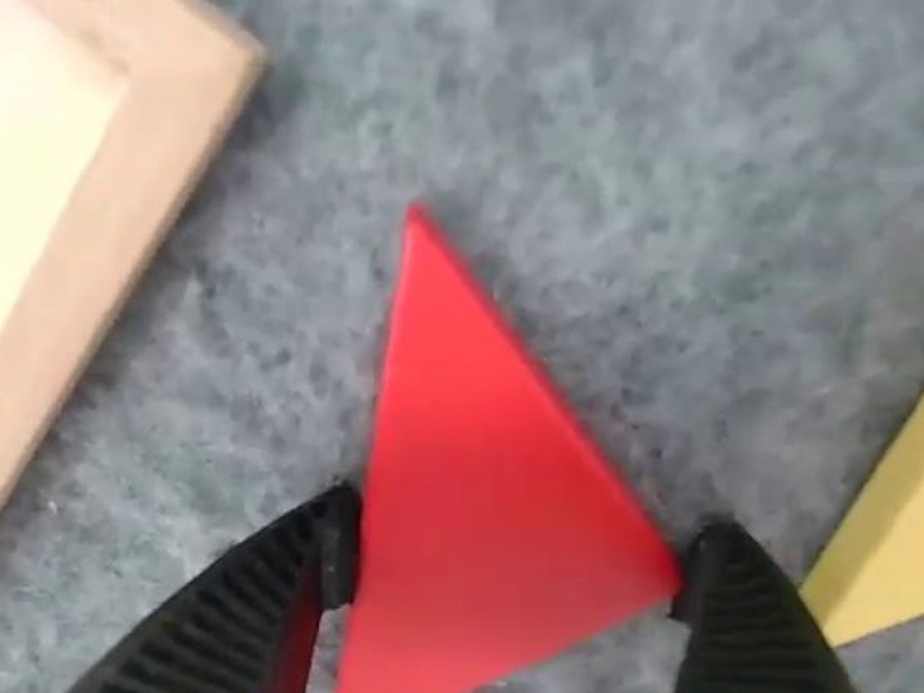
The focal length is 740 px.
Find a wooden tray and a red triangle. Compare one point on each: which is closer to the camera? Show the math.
Wooden tray: pixel (43, 131), depth: about 8.9 cm
Red triangle: pixel (509, 546), depth: about 11.5 cm
Compare the depths: 8.9 < 11.5
Answer: wooden tray
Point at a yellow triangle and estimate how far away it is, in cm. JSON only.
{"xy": [866, 586], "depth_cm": 11.0}
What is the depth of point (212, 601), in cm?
9.7
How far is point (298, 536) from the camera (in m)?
0.110
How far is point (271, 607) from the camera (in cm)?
9.6
